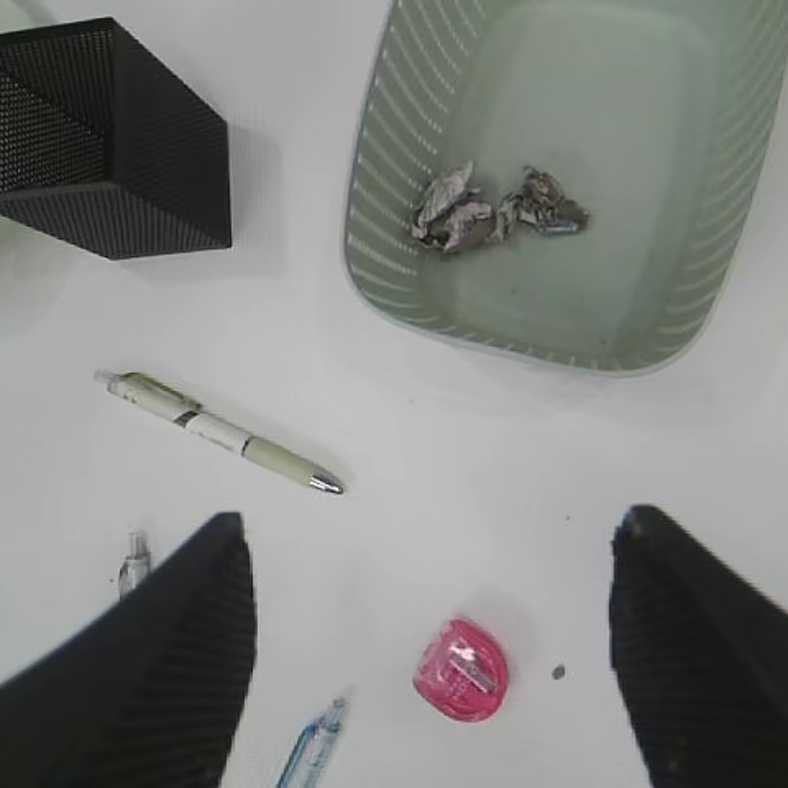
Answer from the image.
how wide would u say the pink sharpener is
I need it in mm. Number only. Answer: 42
